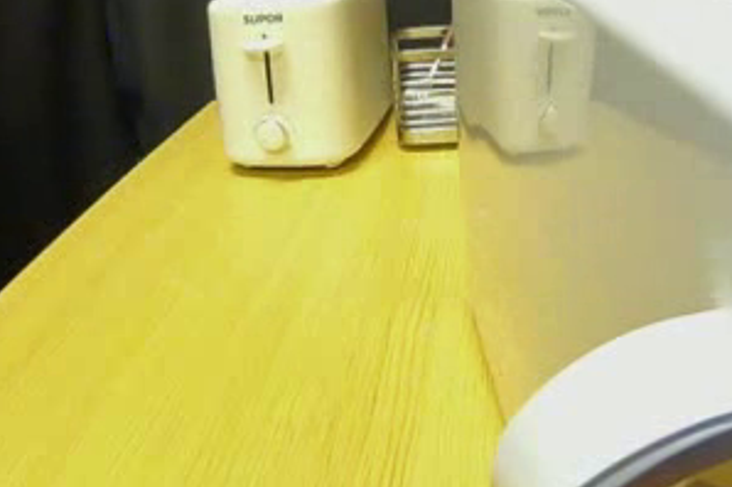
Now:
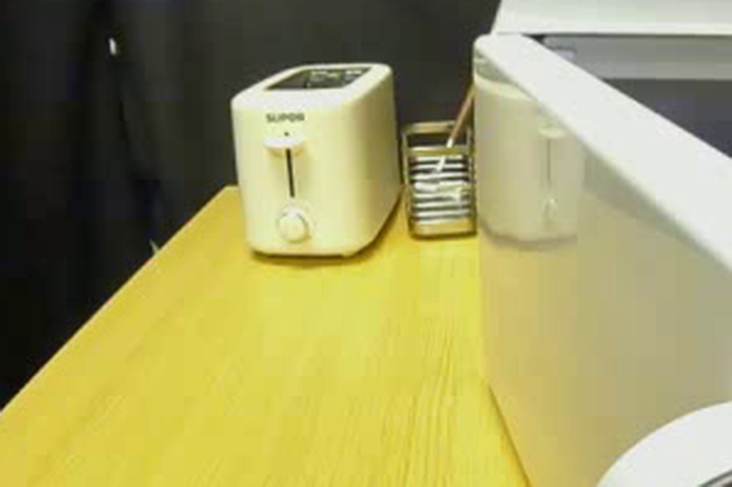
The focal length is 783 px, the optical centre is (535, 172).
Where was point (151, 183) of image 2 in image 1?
[134, 101]
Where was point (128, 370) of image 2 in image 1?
[89, 291]
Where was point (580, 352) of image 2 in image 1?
[554, 250]
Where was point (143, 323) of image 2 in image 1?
[110, 243]
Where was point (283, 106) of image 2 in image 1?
[262, 7]
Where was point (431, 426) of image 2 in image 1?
[405, 350]
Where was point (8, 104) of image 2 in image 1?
out of view
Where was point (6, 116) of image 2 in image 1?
out of view
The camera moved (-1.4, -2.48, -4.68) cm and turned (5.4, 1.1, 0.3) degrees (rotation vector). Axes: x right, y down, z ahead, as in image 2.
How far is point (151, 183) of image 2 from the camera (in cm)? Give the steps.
Same point in image 1: (134, 101)
Lens distortion: too large to triangulate
Estimated depth: about 85.9 cm
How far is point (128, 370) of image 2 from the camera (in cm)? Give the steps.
Same point in image 1: (89, 291)
Lens distortion: too large to triangulate
Estimated depth: about 46.3 cm
